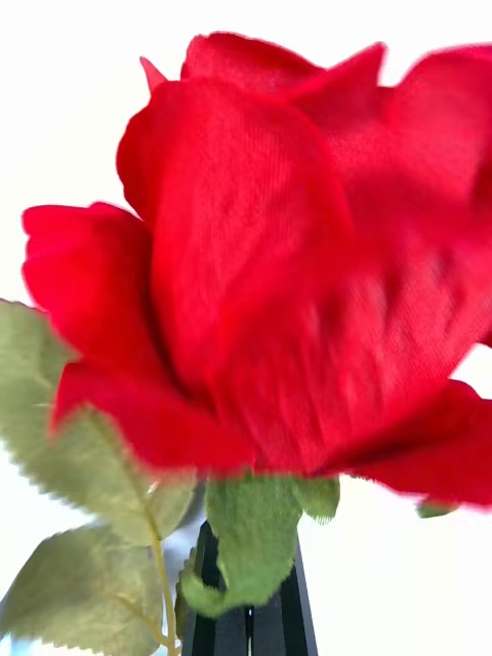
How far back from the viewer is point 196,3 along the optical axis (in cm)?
10.0

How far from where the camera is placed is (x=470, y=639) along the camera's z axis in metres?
0.127

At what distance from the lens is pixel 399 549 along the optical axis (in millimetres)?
121

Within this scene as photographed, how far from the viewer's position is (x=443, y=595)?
0.125 meters

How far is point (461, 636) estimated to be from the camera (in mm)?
127

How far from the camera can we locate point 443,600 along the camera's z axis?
0.410ft

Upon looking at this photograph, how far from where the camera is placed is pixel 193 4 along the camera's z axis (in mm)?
100

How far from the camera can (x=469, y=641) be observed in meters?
0.127

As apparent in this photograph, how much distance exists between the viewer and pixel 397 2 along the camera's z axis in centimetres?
10.1
